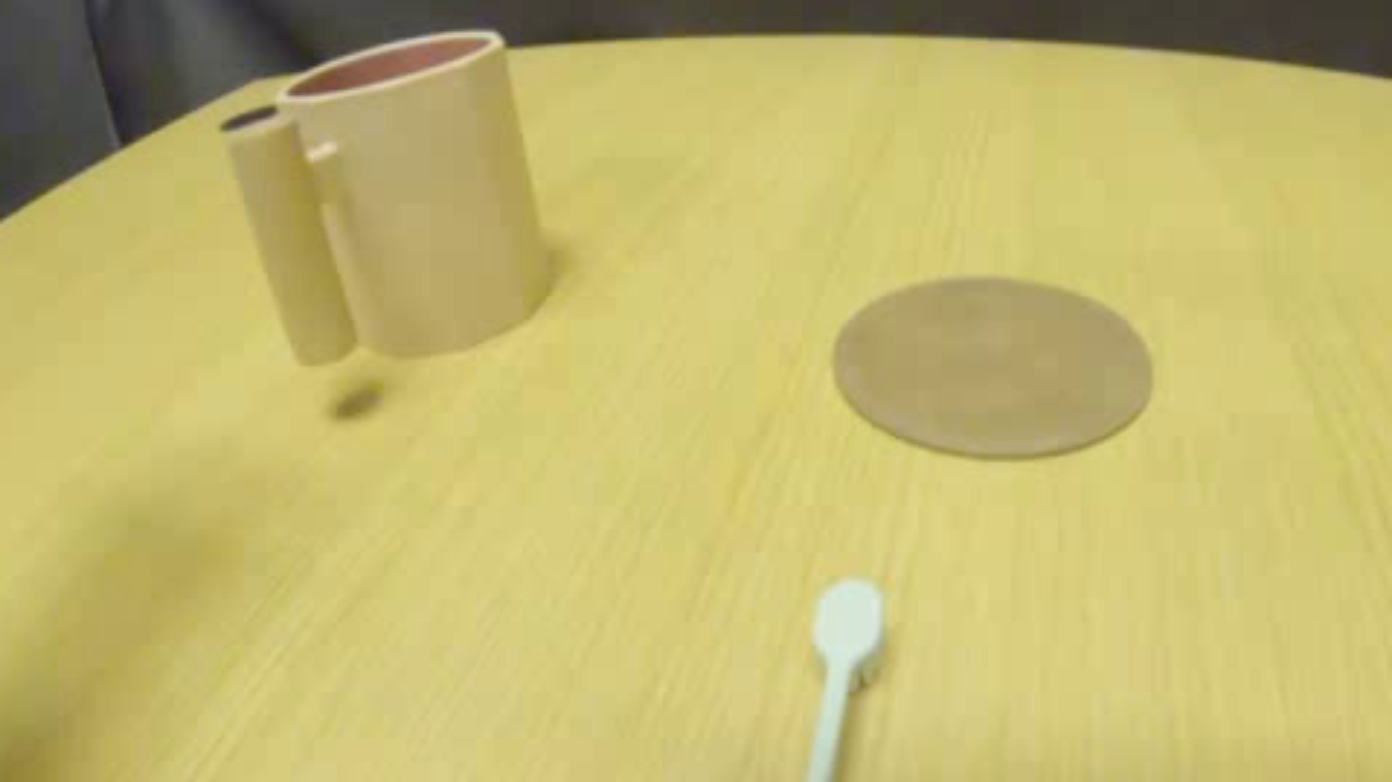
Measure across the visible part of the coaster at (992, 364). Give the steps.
Real size ~ 9.6 cm
Opposite edges: (832, 369), (1155, 369)
Size in pixels = 1155 - 832 = 323 px
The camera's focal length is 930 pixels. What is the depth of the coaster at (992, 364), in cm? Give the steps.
Depth = focal length * real size / size in pixels = 930 * 9.6 / 323 = 27.6 cm
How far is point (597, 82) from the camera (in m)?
0.565
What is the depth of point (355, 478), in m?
0.242
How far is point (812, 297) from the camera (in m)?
0.309
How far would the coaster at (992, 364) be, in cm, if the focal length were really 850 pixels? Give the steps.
Depth = focal length * real size / size in pixels = 850 * 9.6 / 323 = 25.3 cm
